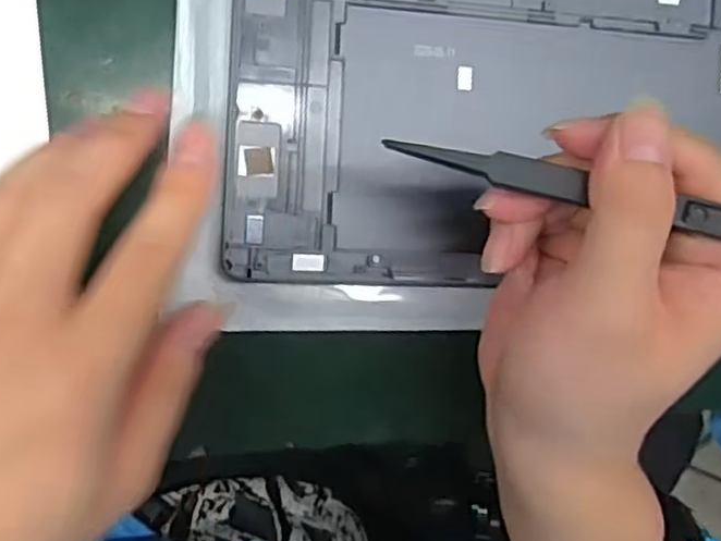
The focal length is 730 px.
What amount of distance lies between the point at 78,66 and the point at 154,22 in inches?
1.20

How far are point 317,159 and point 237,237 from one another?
1.62 inches

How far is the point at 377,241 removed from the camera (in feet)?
0.90

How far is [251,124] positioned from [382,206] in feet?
0.19

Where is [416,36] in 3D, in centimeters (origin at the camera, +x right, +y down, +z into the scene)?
(2.1, -9.0, 27.3)

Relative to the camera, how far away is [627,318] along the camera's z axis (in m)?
0.20

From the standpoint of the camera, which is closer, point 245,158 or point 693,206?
point 693,206

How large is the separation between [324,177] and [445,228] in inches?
1.99

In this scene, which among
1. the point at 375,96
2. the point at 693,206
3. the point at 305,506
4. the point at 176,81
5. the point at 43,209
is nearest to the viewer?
the point at 43,209

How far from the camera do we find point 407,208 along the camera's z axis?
0.28m

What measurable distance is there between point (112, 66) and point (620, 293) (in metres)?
0.18

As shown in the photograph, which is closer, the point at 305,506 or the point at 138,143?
the point at 138,143

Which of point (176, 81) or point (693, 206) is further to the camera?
point (176, 81)

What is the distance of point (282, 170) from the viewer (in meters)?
0.27

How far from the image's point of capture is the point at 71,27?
24.1cm

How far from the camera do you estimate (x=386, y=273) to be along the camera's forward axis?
0.28m

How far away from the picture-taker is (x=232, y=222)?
10.28 inches

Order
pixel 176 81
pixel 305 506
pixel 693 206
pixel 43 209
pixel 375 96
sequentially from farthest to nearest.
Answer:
1. pixel 305 506
2. pixel 375 96
3. pixel 176 81
4. pixel 693 206
5. pixel 43 209

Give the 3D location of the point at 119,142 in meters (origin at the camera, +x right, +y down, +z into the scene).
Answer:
(-0.070, -0.038, 0.204)

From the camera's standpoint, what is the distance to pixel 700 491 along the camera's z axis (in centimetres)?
123.4

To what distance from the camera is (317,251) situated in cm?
27.1

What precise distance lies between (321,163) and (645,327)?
12.2cm

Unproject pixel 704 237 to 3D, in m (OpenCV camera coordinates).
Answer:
(0.098, -0.010, 0.216)
